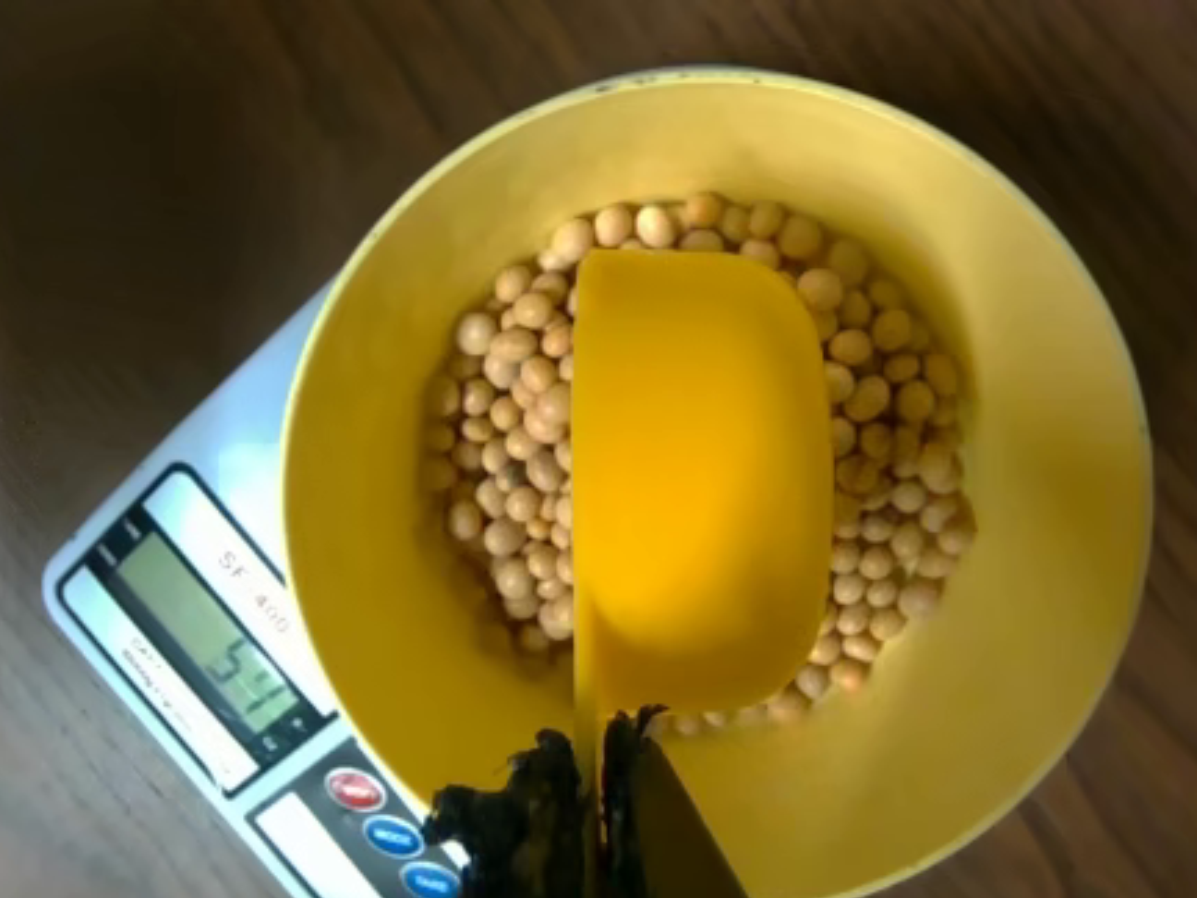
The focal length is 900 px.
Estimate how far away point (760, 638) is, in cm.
10.5
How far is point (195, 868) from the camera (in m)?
0.244
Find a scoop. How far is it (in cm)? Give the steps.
Position in the image: (699, 386)
Edges: (702, 253), (702, 710)
Size in pixels = 710 - 253 = 457 px
Real size ≈ 5.7 cm
Depth = focal length × real size / size in pixels = 900 × 5.7 / 457 = 11.2 cm
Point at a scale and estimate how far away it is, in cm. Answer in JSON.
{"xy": [170, 605], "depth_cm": 21.0}
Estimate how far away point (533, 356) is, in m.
0.155
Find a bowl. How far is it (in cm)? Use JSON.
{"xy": [846, 794], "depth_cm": 14.3}
